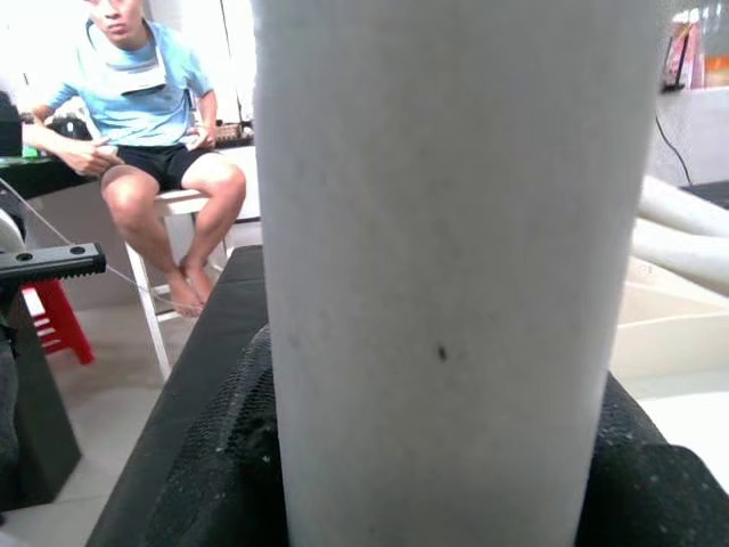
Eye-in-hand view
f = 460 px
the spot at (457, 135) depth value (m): 0.051
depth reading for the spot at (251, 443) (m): 0.061
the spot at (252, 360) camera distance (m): 0.074
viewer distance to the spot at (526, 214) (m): 0.054
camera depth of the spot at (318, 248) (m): 0.060
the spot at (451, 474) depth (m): 0.062
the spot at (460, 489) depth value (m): 0.062
